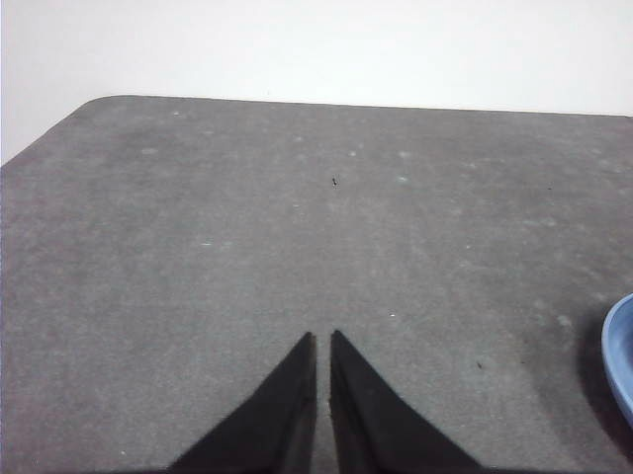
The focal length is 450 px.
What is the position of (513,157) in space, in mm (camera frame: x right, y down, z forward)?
(241, -102, 574)

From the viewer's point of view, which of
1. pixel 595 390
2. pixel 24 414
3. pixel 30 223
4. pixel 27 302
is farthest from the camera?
pixel 30 223

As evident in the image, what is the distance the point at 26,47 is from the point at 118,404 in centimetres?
63.1

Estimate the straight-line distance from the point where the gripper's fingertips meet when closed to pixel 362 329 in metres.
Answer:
0.178

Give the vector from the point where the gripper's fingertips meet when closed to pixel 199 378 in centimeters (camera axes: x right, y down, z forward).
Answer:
(-7.2, 5.1, 13.3)

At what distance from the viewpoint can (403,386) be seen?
0.259 meters

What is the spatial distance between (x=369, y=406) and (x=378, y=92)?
2.265 ft

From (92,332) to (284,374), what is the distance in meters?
0.231

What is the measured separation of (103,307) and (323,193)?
0.772ft

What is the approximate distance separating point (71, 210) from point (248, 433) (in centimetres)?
39.4

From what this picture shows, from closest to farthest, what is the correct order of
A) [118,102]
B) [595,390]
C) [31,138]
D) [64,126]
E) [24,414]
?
[24,414]
[595,390]
[64,126]
[118,102]
[31,138]

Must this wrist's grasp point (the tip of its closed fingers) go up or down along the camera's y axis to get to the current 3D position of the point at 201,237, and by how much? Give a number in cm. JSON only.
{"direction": "up", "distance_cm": 3.0}

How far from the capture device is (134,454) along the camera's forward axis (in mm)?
217

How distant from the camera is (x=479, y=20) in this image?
2.192ft

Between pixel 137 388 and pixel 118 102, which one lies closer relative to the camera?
pixel 137 388

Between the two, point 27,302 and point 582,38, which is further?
point 582,38

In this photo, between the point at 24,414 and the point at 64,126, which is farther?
the point at 64,126

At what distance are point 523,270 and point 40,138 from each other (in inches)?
21.52

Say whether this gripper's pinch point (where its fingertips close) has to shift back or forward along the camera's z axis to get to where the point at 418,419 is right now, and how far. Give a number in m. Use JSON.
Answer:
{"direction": "back", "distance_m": 0.043}

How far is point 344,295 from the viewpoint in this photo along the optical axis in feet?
1.067

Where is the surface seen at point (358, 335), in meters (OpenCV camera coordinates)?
(0.022, 0.064, 0.292)

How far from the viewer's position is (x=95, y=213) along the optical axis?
0.400 m

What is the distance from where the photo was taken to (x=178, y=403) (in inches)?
9.55

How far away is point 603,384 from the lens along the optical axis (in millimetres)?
270

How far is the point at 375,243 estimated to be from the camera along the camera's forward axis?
386 mm

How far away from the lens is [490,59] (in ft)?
2.297

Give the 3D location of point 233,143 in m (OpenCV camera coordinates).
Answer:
(-0.112, -0.117, 0.557)
